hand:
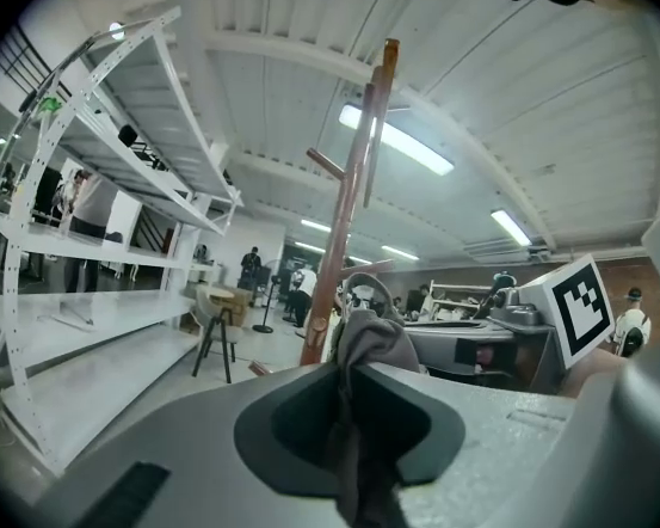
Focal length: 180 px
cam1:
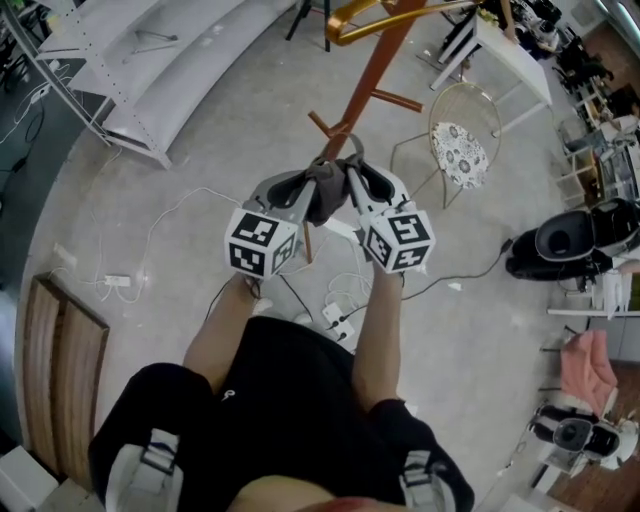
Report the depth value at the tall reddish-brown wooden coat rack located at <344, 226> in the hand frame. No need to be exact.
0.3 m
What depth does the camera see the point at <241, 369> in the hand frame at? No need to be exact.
1.8 m
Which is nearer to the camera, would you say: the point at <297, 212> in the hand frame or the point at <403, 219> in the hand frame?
the point at <403, 219> in the hand frame
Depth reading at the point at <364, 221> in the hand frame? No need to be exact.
4.3 m
